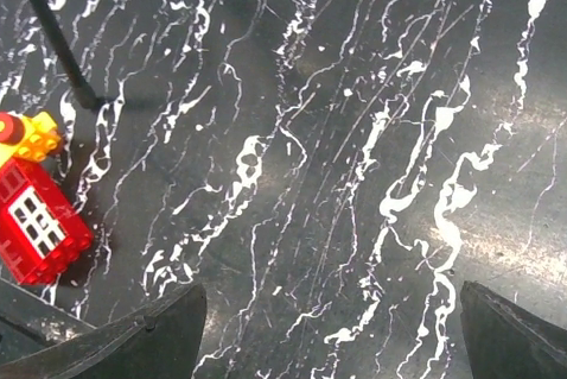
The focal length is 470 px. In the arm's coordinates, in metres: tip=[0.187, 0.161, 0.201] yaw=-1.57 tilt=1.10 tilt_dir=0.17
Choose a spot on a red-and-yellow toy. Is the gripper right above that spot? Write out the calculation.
Red-and-yellow toy: pixel (31, 225)
Where the gripper would land: (416, 315)
Offset right in the picture ~ -0.358 m
Offset up in the picture ~ 0.085 m
Picture right, in the arm's axes = (cos(yaw), sin(yaw)) = (cos(-1.57), sin(-1.57)) = (0.001, -1.000)
Picture up, in the arm's axes = (-sin(yaw), cos(yaw)) = (1.000, 0.001)
Move = offset right * picture right + offset up * picture up = -0.358 * (0.001, -1.000) + 0.085 * (1.000, 0.001) = (0.085, 0.358) m
New position = tip + move = (0.187, 0.161) + (0.085, 0.358) = (0.272, 0.519) m
Distance to move = sqrt(0.085**2 + 0.358**2) = 0.368 m
Lined up (within 0.02 m)? 0.368 >= 0.02, so no
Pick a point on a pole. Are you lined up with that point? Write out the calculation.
Pole: pixel (83, 92)
Where the gripper would land: (416, 315)
Offset right in the picture ~ -0.299 m
Offset up in the picture ~ 0.205 m
Picture right, in the arm's axes = (cos(yaw), sin(yaw)) = (cos(-1.57), sin(-1.57)) = (0.001, -1.000)
Picture up, in the arm's axes = (-sin(yaw), cos(yaw)) = (1.000, 0.001)
Move = offset right * picture right + offset up * picture up = -0.299 * (0.001, -1.000) + 0.205 * (1.000, 0.001) = (0.205, 0.299) m
New position = tip + move = (0.187, 0.161) + (0.205, 0.299) = (0.392, 0.460) m
Distance to move = sqrt(0.205**2 + 0.299**2) = 0.363 m
Lined up (within 0.02 m)? 0.363 >= 0.02, so no
